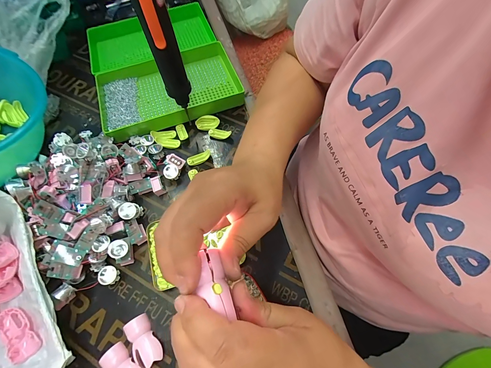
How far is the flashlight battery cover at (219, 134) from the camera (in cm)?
43.2
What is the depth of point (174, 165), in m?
0.39
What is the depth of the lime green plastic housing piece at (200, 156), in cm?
41.5
